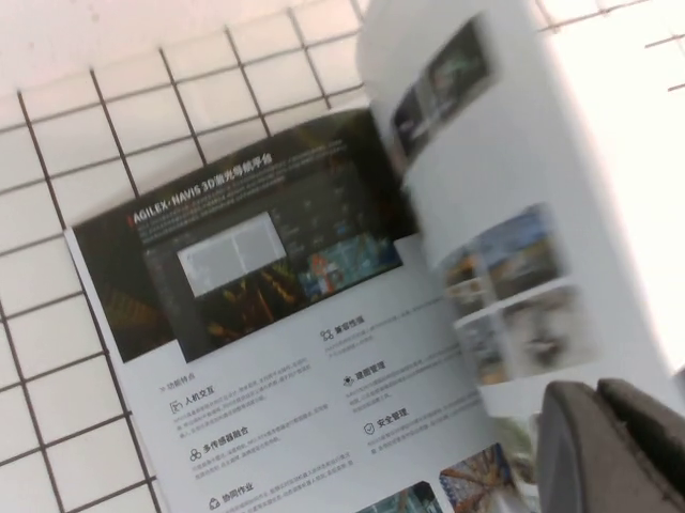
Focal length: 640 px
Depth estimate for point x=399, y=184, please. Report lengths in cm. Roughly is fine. 42 cm
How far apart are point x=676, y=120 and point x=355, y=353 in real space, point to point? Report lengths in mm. 304 mm
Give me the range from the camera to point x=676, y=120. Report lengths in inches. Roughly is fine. 19 in
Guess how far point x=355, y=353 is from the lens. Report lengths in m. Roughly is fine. 0.40 m
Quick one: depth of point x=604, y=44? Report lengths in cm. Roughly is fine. 50 cm
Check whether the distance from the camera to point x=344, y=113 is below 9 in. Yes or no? no
